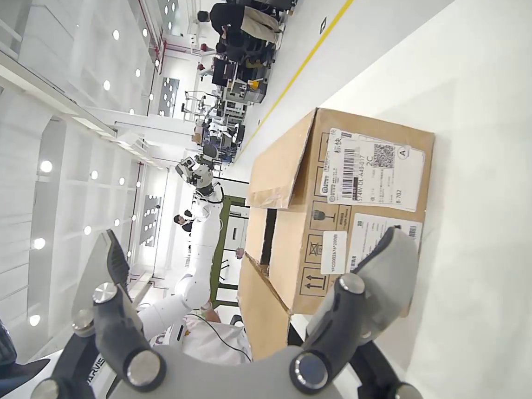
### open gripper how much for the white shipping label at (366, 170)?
approximately 0.078 m

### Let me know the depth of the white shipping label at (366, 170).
approximately 0.255 m

